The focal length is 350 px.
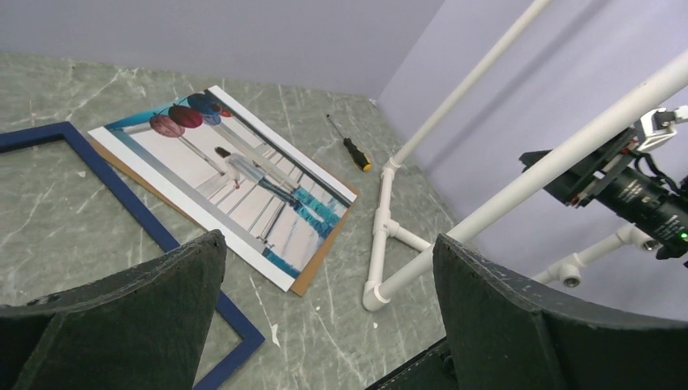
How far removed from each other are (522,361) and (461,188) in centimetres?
94.4

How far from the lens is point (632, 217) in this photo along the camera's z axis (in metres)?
0.443

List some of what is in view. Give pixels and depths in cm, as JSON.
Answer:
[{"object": "brown backing board", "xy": [322, 252], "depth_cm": 62.3}]

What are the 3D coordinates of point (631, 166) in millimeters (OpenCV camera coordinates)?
(387, -40, 464)

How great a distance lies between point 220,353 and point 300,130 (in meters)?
0.526

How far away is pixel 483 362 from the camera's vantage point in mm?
94

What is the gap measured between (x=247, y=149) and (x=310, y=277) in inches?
11.36

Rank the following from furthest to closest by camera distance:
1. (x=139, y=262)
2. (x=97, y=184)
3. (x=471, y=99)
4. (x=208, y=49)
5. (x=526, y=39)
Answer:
(x=471, y=99) > (x=526, y=39) > (x=208, y=49) > (x=97, y=184) > (x=139, y=262)

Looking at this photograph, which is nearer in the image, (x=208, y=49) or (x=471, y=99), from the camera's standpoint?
(x=208, y=49)

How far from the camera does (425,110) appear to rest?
1.031 m

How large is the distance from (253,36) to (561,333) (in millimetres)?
836

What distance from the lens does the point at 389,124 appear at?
1076 millimetres

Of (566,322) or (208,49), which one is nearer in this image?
(566,322)

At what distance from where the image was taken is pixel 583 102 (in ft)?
2.441

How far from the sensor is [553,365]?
63 millimetres

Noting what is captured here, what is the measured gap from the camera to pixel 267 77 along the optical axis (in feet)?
2.867

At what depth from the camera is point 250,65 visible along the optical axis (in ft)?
2.701

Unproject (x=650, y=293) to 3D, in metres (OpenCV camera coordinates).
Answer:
(0.618, 0.194, 0.697)
